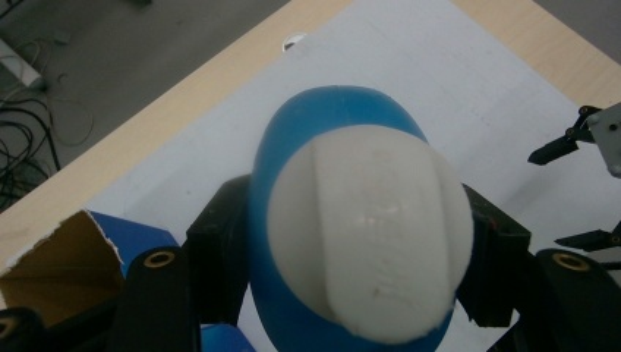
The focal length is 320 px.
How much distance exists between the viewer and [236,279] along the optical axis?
0.077m

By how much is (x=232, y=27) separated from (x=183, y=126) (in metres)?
0.990

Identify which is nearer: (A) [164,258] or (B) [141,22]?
(A) [164,258]

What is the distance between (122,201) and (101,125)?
1.005 m

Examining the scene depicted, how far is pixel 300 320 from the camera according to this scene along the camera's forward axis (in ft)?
0.241

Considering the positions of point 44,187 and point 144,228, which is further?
point 44,187

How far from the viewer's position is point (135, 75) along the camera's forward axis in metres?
1.314

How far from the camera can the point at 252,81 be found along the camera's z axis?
508 mm

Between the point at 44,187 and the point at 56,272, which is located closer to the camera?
the point at 56,272

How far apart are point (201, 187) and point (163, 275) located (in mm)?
428

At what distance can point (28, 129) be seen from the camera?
1287mm

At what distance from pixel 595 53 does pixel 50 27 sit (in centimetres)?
191.0

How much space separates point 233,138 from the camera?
0.485 metres

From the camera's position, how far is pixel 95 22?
4.590ft

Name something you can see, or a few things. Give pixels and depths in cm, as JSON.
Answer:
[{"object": "box", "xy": [69, 257], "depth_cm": 34.1}]

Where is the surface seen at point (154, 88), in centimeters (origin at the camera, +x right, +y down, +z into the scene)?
(-63.7, -35.7, 129.0)

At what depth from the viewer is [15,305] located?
0.287 m

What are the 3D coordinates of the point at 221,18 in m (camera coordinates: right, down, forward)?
(-0.378, -0.672, 1.345)
